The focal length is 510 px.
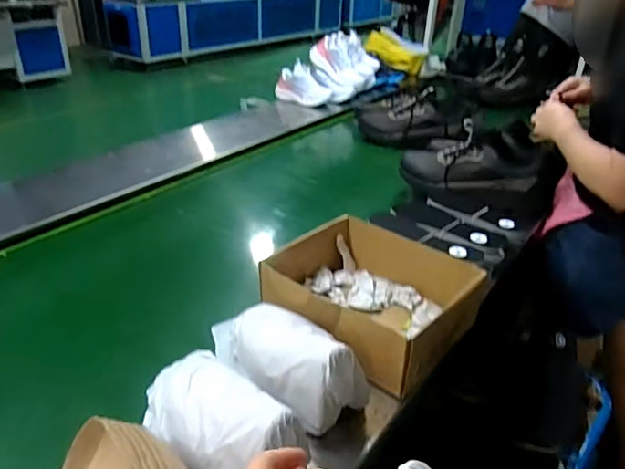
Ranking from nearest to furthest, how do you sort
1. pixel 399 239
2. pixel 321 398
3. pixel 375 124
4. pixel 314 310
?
pixel 321 398 → pixel 314 310 → pixel 399 239 → pixel 375 124

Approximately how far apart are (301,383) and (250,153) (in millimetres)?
987

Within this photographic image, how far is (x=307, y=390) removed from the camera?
572 millimetres

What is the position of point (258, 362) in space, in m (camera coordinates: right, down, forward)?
(-0.067, 0.159, 0.635)

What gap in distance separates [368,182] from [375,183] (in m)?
0.020

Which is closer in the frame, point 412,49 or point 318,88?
point 318,88

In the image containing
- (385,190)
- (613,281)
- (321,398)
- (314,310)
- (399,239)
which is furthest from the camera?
(385,190)

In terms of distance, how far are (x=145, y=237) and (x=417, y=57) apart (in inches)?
59.84

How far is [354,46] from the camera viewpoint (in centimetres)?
186.4

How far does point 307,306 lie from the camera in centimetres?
69.0

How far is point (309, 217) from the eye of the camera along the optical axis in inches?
47.51

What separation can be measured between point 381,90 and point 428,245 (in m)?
1.372

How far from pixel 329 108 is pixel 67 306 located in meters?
1.148

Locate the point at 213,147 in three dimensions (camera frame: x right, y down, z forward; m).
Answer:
(-0.274, -0.242, 1.425)

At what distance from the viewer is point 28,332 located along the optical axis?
32.60 inches

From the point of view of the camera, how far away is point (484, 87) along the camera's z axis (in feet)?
6.311

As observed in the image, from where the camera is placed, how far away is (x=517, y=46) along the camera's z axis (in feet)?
7.242

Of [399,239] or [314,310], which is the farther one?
[399,239]

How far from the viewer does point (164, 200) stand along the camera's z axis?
1166 mm

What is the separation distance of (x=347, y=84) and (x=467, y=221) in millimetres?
962

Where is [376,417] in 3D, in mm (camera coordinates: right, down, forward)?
(79, 228, 637)

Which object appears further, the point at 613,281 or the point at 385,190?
the point at 385,190

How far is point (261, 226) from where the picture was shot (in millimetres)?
1126
